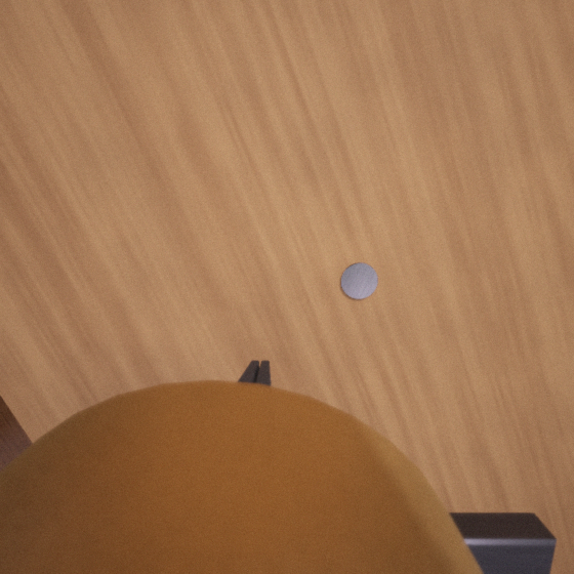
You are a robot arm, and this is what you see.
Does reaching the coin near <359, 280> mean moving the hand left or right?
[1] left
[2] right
[2]
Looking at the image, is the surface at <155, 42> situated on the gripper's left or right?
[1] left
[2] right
[1]
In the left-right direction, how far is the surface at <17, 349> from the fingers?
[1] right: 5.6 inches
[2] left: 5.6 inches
[2]
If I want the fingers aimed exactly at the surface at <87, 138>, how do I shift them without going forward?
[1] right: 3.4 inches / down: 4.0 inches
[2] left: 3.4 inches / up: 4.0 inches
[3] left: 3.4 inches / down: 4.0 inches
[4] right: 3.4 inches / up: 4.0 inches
[2]
